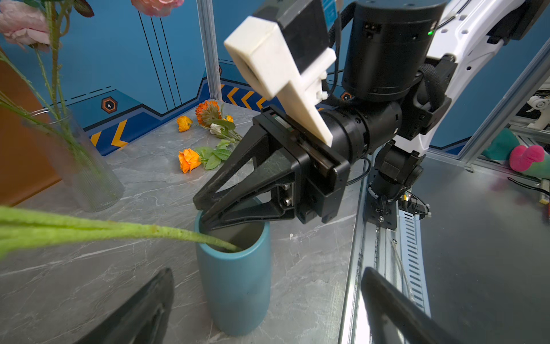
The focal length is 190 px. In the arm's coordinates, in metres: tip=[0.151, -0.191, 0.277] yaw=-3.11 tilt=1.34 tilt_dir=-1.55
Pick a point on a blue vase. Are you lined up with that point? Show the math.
Blue vase: pixel (237, 283)
Where the gripper would land if it went straight down: below the image
Offset right in the image ≈ -0.023 m
Offset up in the image ≈ 0.035 m
Image right, in the arm's axes = (cos(yaw), sin(yaw)) = (cos(-3.11), sin(-3.11)) = (-1.000, -0.032)
Image up, in the arm's axes = (-sin(yaw), cos(yaw)) = (0.032, -1.000)
Move = offset right * image right + offset up * image up = -0.023 * (-1.000, -0.032) + 0.035 * (0.032, -1.000) = (0.024, -0.034) m
New position = tip + move = (0.151, -0.191) + (0.024, -0.034) = (0.175, -0.225) m
Distance to move = sqrt(0.024^2 + (-0.034)^2) = 0.042 m
Lined up (within 0.02 m)? 0.042 >= 0.02, so no
